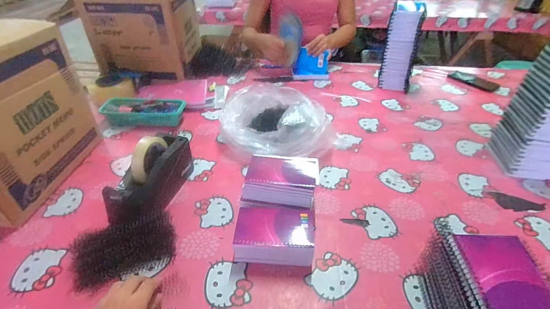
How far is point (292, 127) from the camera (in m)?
0.673
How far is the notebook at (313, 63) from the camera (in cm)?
110.1
